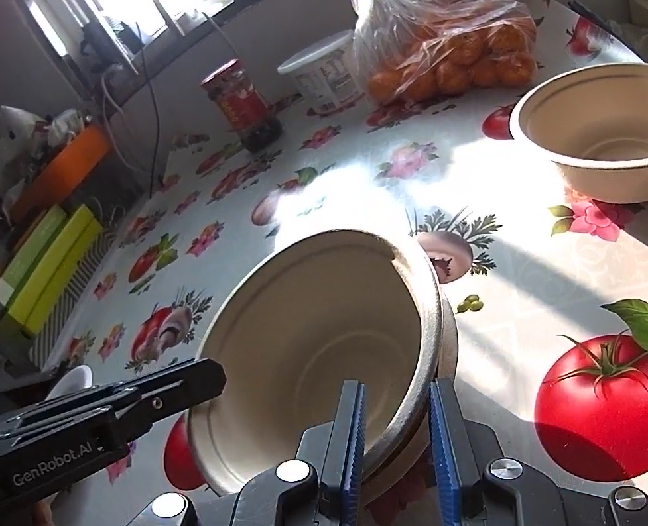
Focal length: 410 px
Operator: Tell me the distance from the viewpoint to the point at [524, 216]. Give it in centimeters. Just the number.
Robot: 22.7
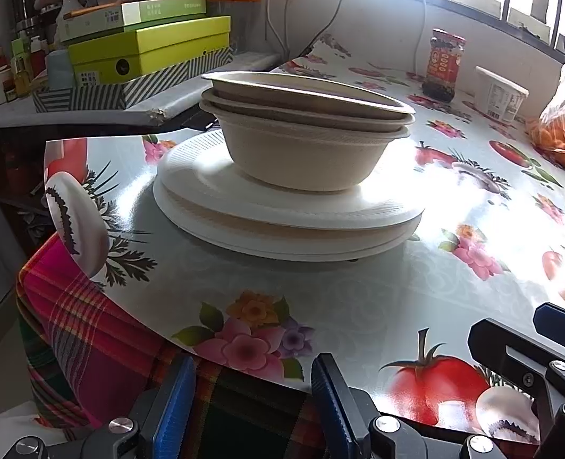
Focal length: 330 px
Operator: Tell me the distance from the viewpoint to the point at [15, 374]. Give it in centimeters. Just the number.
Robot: 69.0
